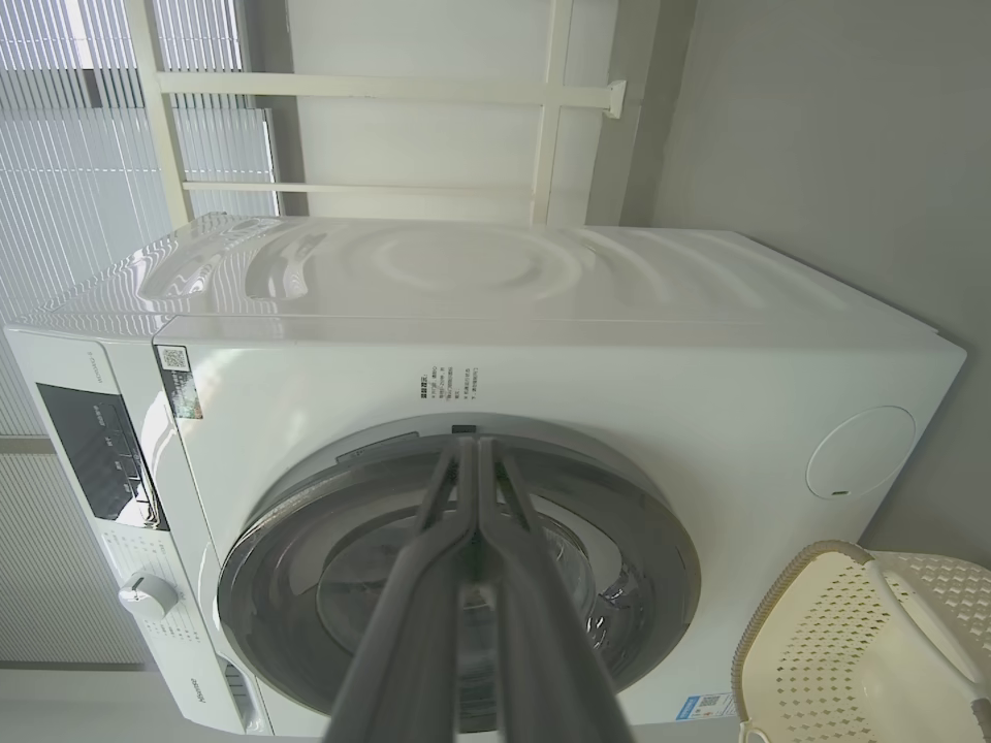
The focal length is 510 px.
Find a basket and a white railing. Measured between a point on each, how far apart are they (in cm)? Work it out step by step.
Basket: pixel (897, 653), depth ≈ 50.9 cm
White railing: pixel (548, 94), depth ≈ 100.9 cm
Gap in the image plane ≈ 90.1 cm
Depth gap = 100.9 − 50.9 = 50.0 cm
Straight-line distance = √(gap in the image plane² + depth gap²) = √(90.1² + 50.0²) = 103.0 cm
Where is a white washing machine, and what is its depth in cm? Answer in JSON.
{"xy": [708, 393], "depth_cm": 42.7}
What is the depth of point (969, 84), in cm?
43.8
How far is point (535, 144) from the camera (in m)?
1.086
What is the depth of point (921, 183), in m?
0.494
